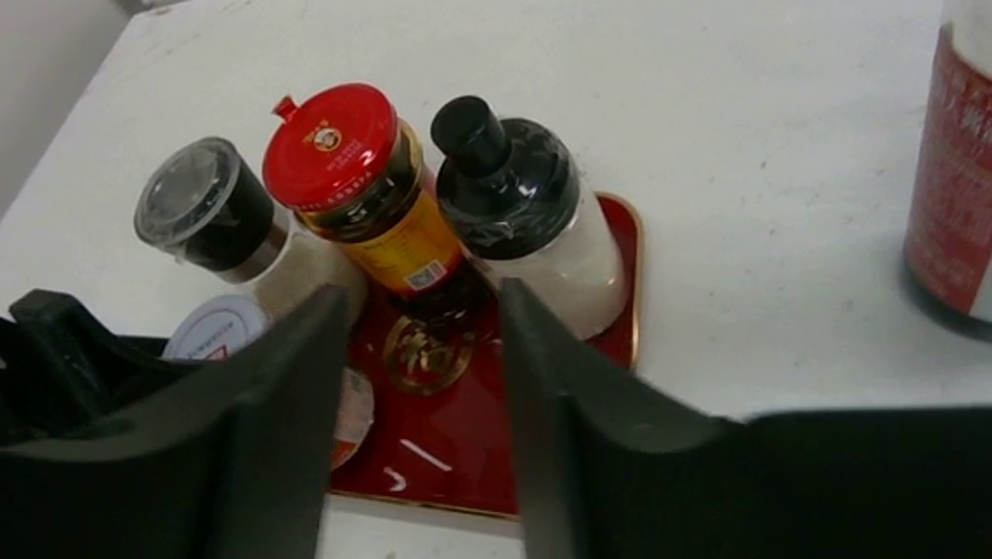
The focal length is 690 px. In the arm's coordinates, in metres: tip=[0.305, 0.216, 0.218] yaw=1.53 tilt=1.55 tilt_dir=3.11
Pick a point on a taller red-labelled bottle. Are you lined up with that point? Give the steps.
Taller red-labelled bottle: at (952, 219)
Spot straight below the gripper: (633, 517)
Gap right in the image ≈ 0.136 m
Gap up in the image ≈ 0.059 m
Image right, in the arm's axes = (cos(yaw), sin(yaw)) = (cos(1.53), sin(1.53)) = (0.041, 0.999)
Image up, in the arm's axes = (-sin(yaw), cos(yaw)) = (-0.999, 0.041)
Move = gap right * image right + gap up * image up = 0.136 * (0.041, 0.999) + 0.059 * (-0.999, 0.041) = (-0.053, 0.138) m
Target = tip + move = (0.305, 0.216) + (-0.053, 0.138) = (0.252, 0.354) m
Distance to move = sqrt((-0.053)^2 + 0.138^2) = 0.148 m
Lined up (within 0.02 m)? 0.148 >= 0.02, so no
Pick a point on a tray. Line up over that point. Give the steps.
Tray: at (436, 448)
Spot straight below the gripper: (633, 517)
Gap right in the image ≈ -0.092 m
Gap up in the image ≈ 0.042 m
Image right, in the arm's axes = (cos(yaw), sin(yaw)) = (cos(1.53), sin(1.53)) = (0.041, 0.999)
Image up, in the arm's axes = (-sin(yaw), cos(yaw)) = (-0.999, 0.041)
Move = gap right * image right + gap up * image up = -0.092 * (0.041, 0.999) + 0.042 * (-0.999, 0.041) = (-0.046, -0.090) m
Target = tip + move = (0.305, 0.216) + (-0.046, -0.090) = (0.259, 0.126) m
Distance to move = sqrt((-0.046)^2 + (-0.090)^2) = 0.101 m
Lined up to begin with (within 0.02 m)? 0.101 >= 0.02, so no
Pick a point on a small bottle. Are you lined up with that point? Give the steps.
Small bottle: at (521, 209)
Spot straight below the gripper: (633, 517)
Gap right in the image ≈ -0.003 m
Gap up in the image ≈ 0.087 m
Image right, in the arm's axes = (cos(yaw), sin(yaw)) = (cos(1.53), sin(1.53)) = (0.041, 0.999)
Image up, in the arm's axes = (-sin(yaw), cos(yaw)) = (-0.999, 0.041)
Move = gap right * image right + gap up * image up = -0.003 * (0.041, 0.999) + 0.087 * (-0.999, 0.041) = (-0.087, 0.001) m
Target = tip + move = (0.305, 0.216) + (-0.087, 0.001) = (0.218, 0.217) m
Distance to move = sqrt((-0.087)^2 + 0.001^2) = 0.087 m
Lined up (within 0.02 m)? 0.087 >= 0.02, so no
